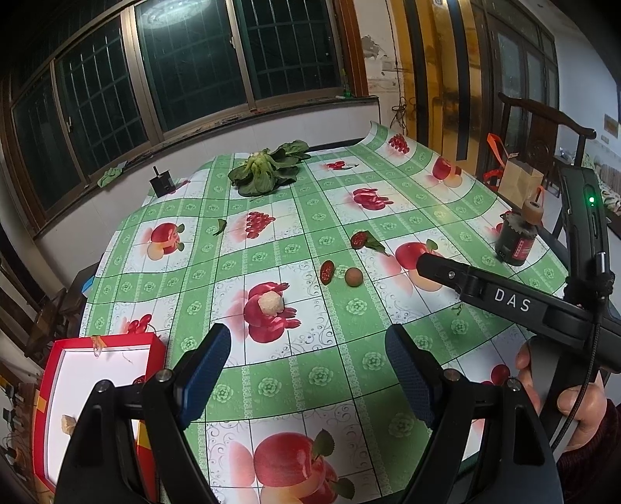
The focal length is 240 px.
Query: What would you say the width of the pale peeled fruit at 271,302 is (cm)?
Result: It's about 2.7 centimeters across.
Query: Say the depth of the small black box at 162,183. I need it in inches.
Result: Roughly 20.0 inches from the viewpoint.
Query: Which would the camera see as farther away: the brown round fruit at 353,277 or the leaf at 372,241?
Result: The leaf is deeper.
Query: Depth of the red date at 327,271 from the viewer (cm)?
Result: Looks like 28.4 centimeters.
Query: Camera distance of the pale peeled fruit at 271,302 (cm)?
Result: Its depth is about 25.5 centimeters.
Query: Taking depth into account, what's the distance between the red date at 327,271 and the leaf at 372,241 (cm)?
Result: I'd say 9.2 centimeters.
